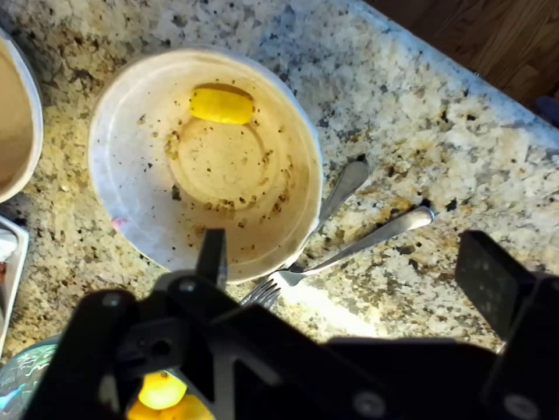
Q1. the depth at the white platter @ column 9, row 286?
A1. 19.3 inches

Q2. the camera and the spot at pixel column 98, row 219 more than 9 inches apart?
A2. yes

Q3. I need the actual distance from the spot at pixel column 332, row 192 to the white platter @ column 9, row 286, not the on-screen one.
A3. 15.4 inches

